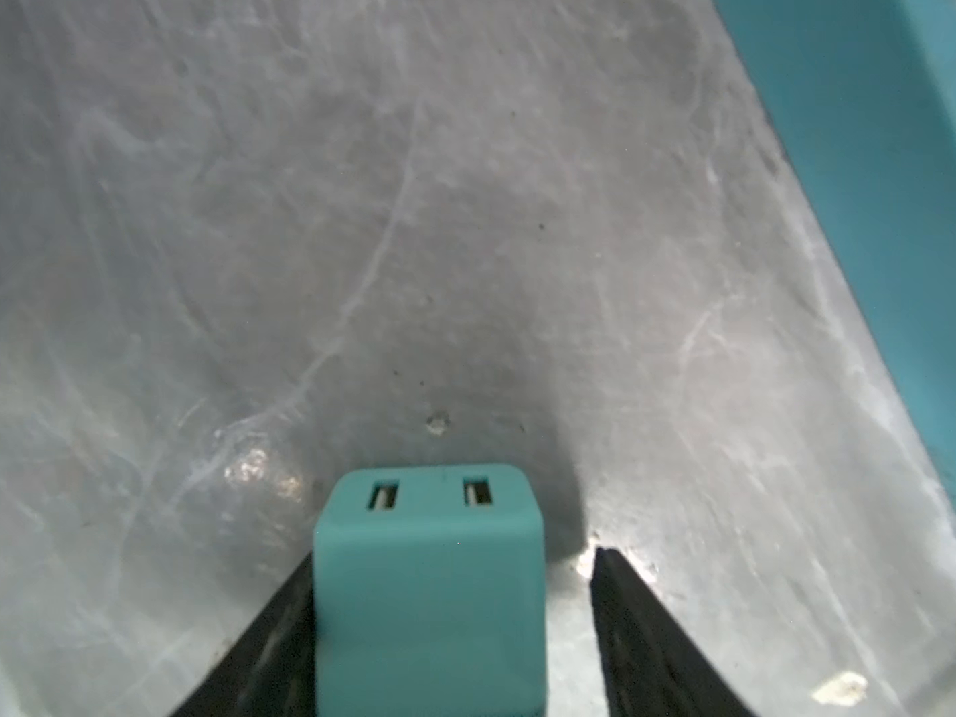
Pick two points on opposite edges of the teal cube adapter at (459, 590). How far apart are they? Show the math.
Actual size: about 3.6 cm
Edges: (314, 592), (545, 590)
Apparent size = sqrt((545 - 314)^2 + (592 - 590)^2) = 231 px
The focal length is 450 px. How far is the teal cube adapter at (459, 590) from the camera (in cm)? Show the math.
Depth = focal length * actual size / apparent size = 450 * 3.6 / 231 = 7.0 cm
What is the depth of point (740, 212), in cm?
9.6
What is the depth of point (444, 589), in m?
0.071
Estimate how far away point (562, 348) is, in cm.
9.7
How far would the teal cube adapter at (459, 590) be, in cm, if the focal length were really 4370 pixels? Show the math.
Depth = focal length * actual size / apparent size = 4370 * 3.6 / 231 = 68.1 cm
